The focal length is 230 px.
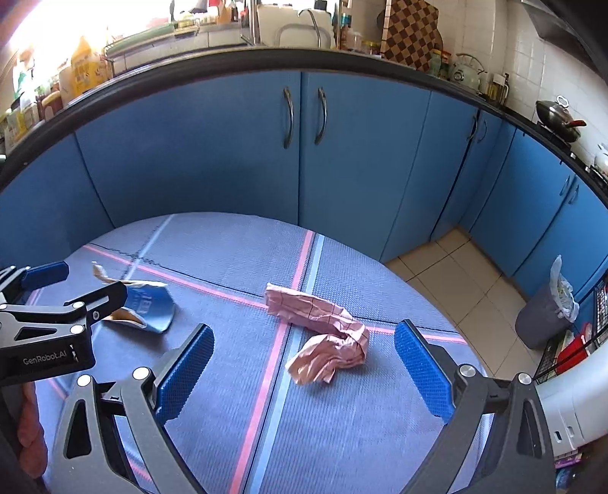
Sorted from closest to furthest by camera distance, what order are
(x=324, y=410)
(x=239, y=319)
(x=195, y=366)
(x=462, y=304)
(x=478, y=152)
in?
(x=195, y=366) < (x=324, y=410) < (x=239, y=319) < (x=478, y=152) < (x=462, y=304)

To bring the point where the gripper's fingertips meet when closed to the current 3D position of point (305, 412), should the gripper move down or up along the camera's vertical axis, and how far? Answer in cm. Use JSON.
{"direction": "down", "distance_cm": 6.0}

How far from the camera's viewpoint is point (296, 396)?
130mm

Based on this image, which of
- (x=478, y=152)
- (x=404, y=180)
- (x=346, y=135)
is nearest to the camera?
(x=346, y=135)

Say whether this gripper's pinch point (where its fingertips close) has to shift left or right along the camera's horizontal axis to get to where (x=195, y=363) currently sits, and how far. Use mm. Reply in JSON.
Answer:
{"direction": "left", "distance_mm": 49}

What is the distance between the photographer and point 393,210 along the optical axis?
0.704m

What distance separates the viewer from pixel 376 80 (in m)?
0.349

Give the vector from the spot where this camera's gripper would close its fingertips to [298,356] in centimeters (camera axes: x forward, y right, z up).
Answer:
(0.0, -0.4, -2.1)

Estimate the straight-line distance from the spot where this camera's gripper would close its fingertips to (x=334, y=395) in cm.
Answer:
5.5

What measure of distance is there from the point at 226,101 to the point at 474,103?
0.798 metres

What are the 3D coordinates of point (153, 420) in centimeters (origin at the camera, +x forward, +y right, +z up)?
(4.4, -4.3, -4.6)

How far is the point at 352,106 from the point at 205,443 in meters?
0.517

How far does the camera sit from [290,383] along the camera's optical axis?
0.136 meters

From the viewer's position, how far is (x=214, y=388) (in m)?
0.129

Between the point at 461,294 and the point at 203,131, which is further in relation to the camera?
the point at 461,294

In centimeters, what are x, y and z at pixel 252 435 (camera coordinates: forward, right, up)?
(11.1, -3.1, -10.9)

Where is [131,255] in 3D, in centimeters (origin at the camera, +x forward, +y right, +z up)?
(19.9, -18.2, 0.2)

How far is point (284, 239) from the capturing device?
21.8 cm

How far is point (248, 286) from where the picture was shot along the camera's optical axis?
7.21 inches

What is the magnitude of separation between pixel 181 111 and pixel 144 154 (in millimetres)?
85

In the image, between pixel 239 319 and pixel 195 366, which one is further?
pixel 239 319

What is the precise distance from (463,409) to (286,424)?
10.8cm

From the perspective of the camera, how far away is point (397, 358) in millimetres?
146

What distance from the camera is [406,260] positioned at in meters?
1.014

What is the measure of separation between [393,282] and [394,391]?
92mm

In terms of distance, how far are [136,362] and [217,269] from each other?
4.22 inches
